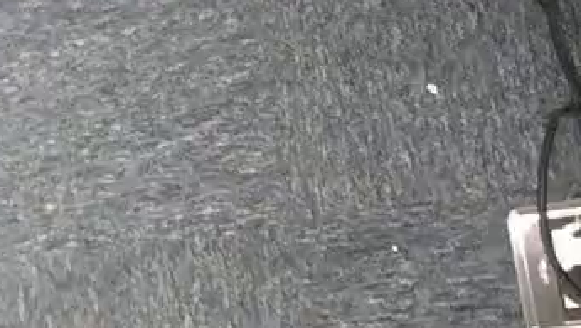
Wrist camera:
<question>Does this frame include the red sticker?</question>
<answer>no</answer>
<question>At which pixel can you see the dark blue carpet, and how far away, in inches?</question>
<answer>(192, 175), 28.5 inches</answer>
